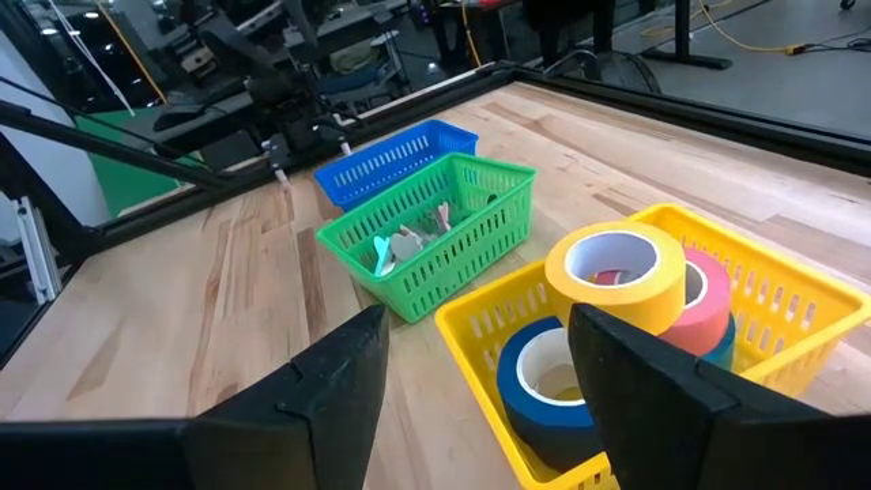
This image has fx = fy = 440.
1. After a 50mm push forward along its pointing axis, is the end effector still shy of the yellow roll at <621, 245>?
Yes.
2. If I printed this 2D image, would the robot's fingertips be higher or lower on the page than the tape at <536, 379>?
Higher.
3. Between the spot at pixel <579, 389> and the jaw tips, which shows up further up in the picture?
The jaw tips.
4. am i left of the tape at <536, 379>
Yes.
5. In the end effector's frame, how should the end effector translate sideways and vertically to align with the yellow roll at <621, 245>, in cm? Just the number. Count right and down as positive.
[7.6, 2.0]
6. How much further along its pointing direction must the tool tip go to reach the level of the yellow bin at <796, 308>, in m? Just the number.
0.076
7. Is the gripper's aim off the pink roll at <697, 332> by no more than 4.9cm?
No.
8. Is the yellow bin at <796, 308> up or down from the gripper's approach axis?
down
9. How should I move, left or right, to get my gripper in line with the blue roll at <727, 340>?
right
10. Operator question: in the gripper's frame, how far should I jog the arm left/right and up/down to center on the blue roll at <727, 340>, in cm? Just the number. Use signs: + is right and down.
[12.1, 5.7]
